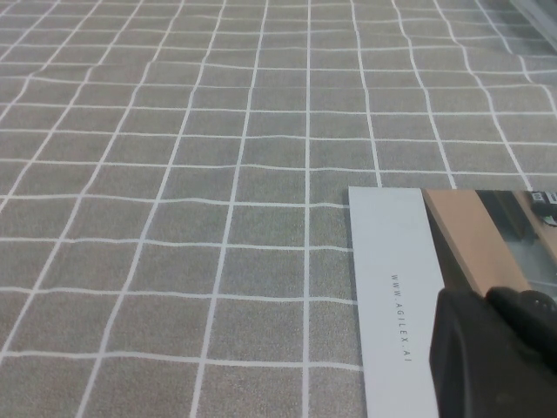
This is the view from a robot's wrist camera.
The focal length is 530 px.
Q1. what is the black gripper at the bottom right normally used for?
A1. it's normally used for grasping and holding objects so a robot can move them.

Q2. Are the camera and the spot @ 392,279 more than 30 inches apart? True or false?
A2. false

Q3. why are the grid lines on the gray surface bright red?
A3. the grid lines aren't red, they're white.

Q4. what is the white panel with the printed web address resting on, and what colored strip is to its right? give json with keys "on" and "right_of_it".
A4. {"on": "gray surface with a grid of lines", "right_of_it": "brown strip"}

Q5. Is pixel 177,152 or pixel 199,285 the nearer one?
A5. pixel 199,285

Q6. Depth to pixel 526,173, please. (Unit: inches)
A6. ~13.1 inches

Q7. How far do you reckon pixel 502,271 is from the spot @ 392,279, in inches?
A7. ~2.1 inches

